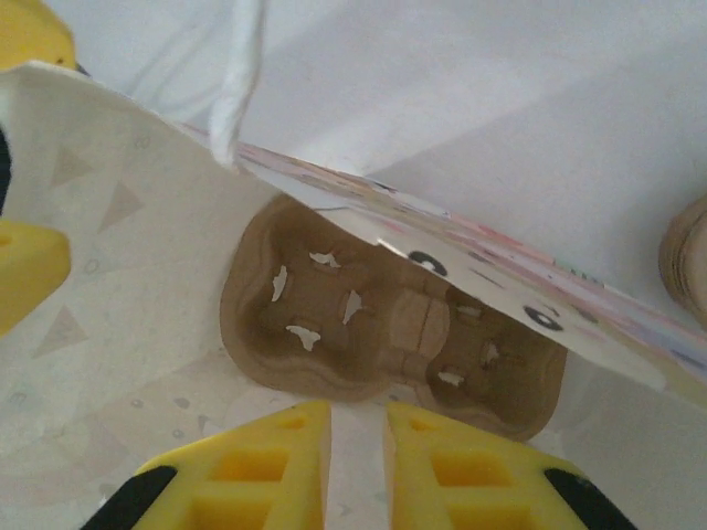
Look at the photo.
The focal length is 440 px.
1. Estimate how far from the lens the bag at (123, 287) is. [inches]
6.2 inches
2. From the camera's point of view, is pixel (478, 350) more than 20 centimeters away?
yes
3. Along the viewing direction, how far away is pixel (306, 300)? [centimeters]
27.4 centimeters
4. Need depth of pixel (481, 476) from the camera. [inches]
2.8 inches
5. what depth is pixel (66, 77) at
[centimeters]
9.0 centimeters
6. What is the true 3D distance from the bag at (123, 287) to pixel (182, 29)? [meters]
0.298 meters
